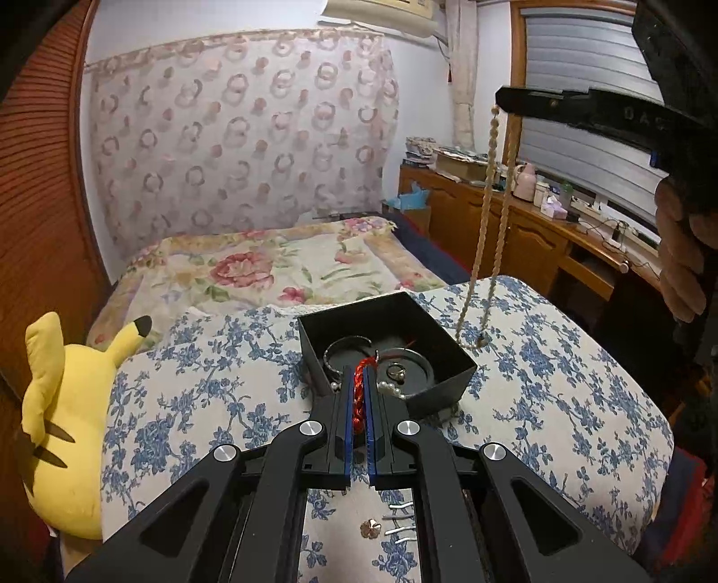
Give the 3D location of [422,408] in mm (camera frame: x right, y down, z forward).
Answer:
(55, 89, 224)

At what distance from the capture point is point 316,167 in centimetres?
185.2

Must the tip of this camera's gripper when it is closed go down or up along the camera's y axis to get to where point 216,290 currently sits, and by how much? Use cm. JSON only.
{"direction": "up", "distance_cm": 8.5}

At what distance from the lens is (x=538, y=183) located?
1.290 meters

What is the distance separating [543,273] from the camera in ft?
3.948

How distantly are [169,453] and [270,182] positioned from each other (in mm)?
1959

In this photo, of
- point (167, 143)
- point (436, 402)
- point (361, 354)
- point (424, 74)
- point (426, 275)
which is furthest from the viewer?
point (424, 74)

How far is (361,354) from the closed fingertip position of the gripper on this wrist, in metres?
0.181

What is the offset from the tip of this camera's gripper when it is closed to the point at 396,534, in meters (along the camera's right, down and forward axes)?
(0.029, 0.140, 0.025)

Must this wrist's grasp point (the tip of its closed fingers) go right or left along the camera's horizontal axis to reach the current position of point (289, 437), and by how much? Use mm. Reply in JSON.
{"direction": "left", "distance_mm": 20}

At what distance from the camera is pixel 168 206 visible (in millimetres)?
1520

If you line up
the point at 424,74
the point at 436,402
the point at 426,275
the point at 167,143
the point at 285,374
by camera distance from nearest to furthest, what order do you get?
the point at 436,402 < the point at 285,374 < the point at 426,275 < the point at 167,143 < the point at 424,74

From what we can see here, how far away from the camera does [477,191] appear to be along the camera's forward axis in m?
1.471

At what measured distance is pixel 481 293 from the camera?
431 millimetres

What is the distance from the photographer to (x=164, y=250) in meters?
1.008

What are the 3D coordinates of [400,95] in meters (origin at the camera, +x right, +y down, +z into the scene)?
(0.340, -1.685, 1.733)

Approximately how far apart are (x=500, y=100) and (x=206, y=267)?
3.765ft

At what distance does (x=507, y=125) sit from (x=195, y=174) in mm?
2227

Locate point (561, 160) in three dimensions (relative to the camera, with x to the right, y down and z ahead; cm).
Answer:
(132.0, -94.3, 125.2)

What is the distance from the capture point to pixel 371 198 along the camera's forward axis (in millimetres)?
2142

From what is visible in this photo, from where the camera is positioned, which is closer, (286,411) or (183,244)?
(286,411)

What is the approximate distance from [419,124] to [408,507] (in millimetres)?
2491

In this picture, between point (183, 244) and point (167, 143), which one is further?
point (167, 143)

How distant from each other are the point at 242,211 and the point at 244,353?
1.832m

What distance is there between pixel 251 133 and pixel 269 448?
2.021 meters

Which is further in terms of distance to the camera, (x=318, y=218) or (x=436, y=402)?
(x=318, y=218)

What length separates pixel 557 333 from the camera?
35.6 cm
